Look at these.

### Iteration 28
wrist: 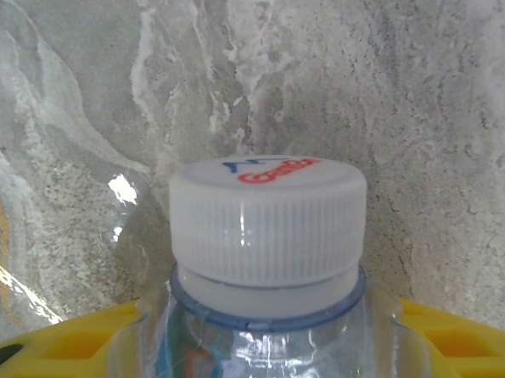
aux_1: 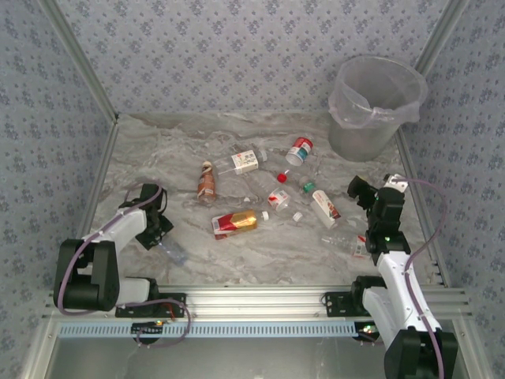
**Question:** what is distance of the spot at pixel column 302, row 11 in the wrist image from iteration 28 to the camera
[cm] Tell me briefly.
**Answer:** I'd say 7.3 cm.


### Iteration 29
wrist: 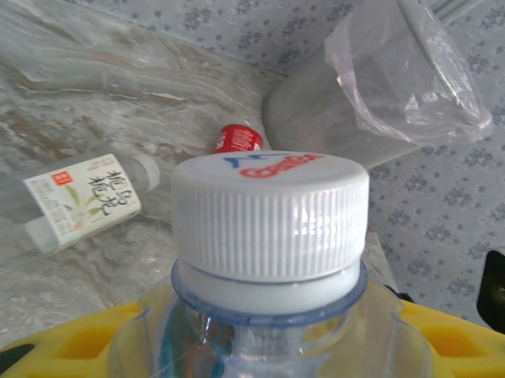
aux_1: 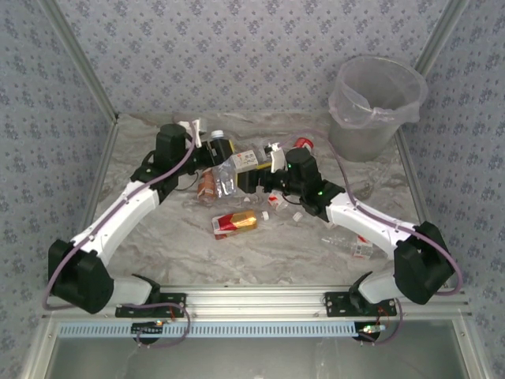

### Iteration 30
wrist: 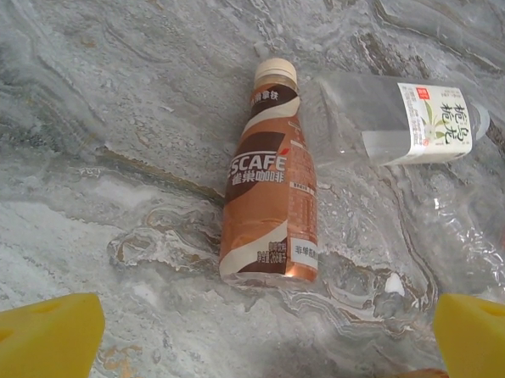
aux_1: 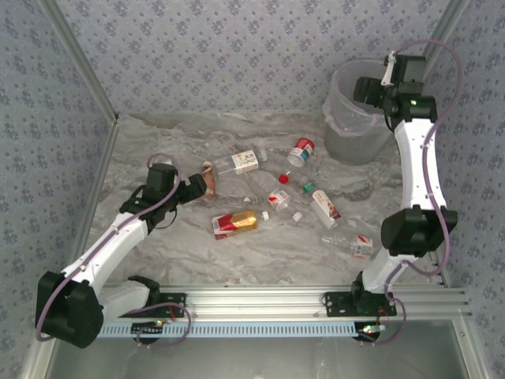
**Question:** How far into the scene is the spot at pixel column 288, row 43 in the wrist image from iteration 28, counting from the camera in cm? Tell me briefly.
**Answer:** Around 7.5 cm.

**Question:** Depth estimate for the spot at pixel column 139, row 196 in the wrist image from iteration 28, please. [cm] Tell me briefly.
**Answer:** That's 8.5 cm.

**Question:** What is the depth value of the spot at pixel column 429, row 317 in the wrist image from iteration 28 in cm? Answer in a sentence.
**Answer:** The camera is 7.3 cm from the spot at pixel column 429, row 317 in the wrist image from iteration 28.

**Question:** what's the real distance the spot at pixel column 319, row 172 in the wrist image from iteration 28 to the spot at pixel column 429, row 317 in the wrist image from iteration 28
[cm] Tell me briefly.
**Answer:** About 4.2 cm apart.

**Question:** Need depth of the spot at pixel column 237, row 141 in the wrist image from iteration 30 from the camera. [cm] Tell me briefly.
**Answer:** Somewhere near 25.4 cm.

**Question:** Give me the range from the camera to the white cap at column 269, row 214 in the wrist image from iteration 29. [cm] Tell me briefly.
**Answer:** I'd estimate 6.1 cm.

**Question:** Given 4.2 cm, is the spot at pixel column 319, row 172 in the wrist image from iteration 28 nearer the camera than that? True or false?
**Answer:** False

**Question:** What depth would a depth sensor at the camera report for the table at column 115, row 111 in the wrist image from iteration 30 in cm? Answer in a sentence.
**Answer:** The table at column 115, row 111 in the wrist image from iteration 30 sits about 22.5 cm away.

